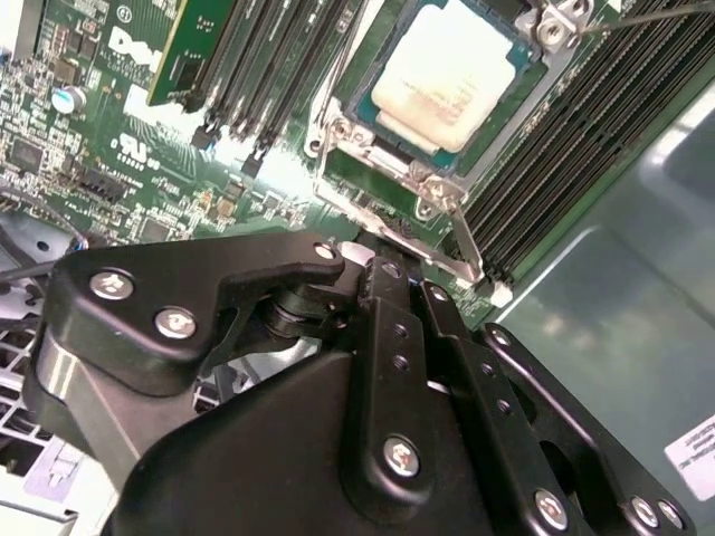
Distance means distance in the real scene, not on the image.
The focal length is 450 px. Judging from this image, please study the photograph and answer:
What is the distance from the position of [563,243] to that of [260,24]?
0.517 feet

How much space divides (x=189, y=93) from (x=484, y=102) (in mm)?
109

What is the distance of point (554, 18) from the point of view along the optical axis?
156mm

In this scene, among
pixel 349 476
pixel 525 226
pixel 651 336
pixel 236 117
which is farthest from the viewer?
pixel 525 226

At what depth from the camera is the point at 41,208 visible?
196 millimetres

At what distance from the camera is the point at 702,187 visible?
158mm

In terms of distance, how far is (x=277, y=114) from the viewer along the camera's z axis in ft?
0.572

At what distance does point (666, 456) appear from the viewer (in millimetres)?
127

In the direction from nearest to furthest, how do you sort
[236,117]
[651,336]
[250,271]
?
[250,271] → [651,336] → [236,117]

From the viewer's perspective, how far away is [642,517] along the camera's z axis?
0.078 meters

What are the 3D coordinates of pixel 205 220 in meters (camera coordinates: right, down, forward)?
(-0.068, -0.021, 0.200)

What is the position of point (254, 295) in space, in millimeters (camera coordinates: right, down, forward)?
(-22, 6, 96)

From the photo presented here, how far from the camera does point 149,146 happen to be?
0.182 metres

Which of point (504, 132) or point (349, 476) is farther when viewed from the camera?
point (504, 132)

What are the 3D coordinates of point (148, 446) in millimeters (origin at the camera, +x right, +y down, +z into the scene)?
(-28, 25, 60)

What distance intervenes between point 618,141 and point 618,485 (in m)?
0.147

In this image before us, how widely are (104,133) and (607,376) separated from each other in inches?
8.44

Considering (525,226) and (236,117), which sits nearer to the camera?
(236,117)

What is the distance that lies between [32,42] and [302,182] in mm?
109

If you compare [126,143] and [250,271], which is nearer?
[250,271]

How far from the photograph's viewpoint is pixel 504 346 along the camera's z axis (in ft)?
0.380

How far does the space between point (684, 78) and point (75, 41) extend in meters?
0.229

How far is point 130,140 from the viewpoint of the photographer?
18.1cm
